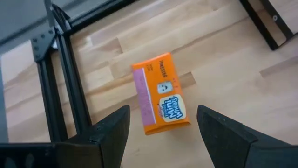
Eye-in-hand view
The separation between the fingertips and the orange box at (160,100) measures 3.0 centimeters.
